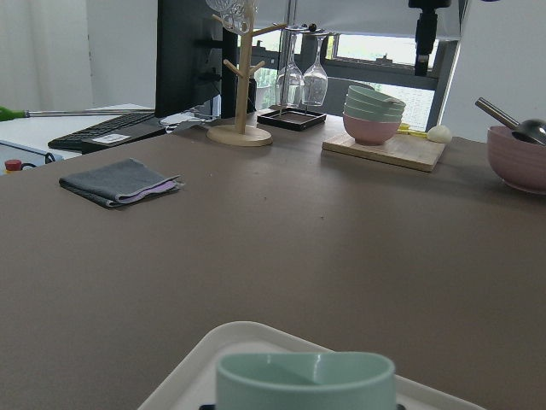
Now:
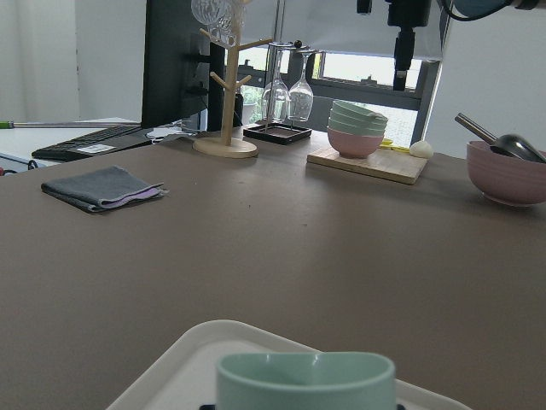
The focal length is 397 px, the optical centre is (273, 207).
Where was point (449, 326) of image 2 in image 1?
[469, 324]
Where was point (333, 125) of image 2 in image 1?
[349, 112]
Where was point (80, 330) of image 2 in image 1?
[103, 331]
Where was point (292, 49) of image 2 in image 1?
[306, 32]
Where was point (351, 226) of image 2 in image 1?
[368, 218]
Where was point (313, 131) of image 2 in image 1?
[328, 116]
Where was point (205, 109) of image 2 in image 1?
[218, 95]
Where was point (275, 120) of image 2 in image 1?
[289, 105]
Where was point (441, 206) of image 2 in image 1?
[460, 195]
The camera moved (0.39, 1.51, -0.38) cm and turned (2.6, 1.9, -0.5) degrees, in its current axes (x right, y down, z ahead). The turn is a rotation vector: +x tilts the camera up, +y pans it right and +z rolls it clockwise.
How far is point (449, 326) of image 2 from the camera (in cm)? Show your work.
Match in image 1: (469, 324)
Lens distortion: small
With the camera's turn undone = (469, 324) rotated by (-2.6, -1.9, 0.5) degrees = (454, 344)
Shift in y = 344 - 326 = 18 px
Pixels from centre = 344 - 207 = 137 px
Depth = (focal length * move down - pixels from centre * move ahead) / shift = (397 * 1.51 - 137 * (-0.38)) / 18 = (599.47 - (-52.06)) / 18 = 651.53 / 18 = 36.2 cm
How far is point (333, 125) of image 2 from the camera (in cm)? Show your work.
Match in image 1: (349, 112)
Lens distortion: small
With the camera's turn undone = (349, 112) rotated by (-2.6, -1.9, 0.5) degrees = (335, 132)
Shift in y = 132 - 125 = 7 px, too small to triangulate
Estimated depth ≈ 89.5 cm
